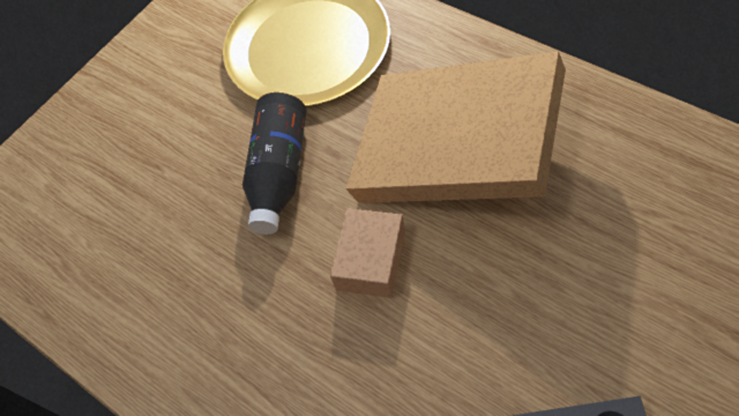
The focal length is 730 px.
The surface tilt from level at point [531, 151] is 20 degrees.
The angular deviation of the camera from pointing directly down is 31 degrees.
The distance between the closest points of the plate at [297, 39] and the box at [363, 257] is 15.7 cm.
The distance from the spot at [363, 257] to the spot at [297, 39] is 33.4 cm.
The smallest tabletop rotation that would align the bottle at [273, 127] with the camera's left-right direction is 86 degrees.
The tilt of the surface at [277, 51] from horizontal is 0 degrees.
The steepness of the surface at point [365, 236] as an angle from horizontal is 0 degrees.
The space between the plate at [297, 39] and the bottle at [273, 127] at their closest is 1.2 cm.
